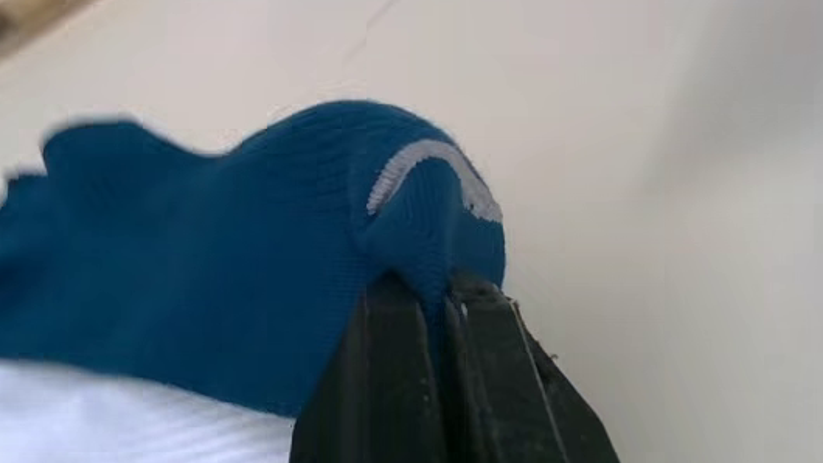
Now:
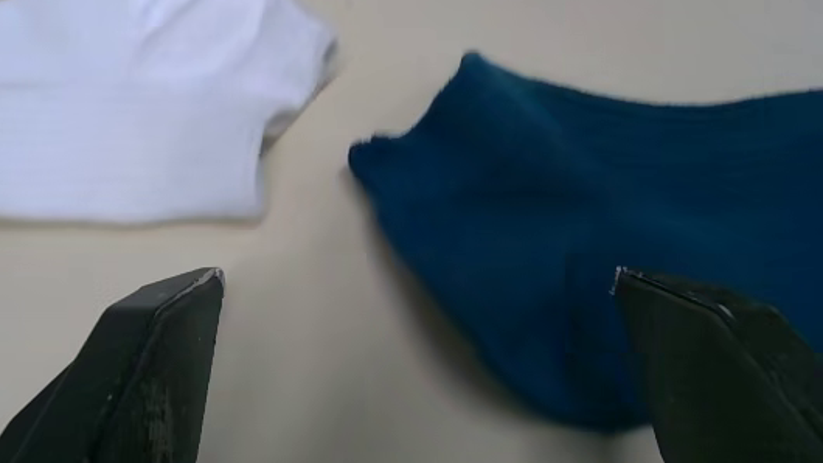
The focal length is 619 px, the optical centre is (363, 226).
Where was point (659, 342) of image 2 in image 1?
on the gripper
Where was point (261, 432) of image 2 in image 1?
out of view
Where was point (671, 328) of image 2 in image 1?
on the gripper
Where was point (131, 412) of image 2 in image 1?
on the gripper
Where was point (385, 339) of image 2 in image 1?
out of view
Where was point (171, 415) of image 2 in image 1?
on the gripper
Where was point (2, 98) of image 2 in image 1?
[145, 390]
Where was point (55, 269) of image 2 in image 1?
out of view
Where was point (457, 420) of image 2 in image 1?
out of view
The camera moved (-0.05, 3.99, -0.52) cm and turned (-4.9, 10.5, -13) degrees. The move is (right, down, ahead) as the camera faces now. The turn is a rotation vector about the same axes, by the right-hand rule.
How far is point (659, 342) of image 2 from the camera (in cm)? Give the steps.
Same point in image 1: it moves with the camera, so can't triangulate
Estimated depth ≈ 8.5 cm
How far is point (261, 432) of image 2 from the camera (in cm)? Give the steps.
Same point in image 1: out of view, so can't triangulate
Estimated depth ≈ 10.3 cm
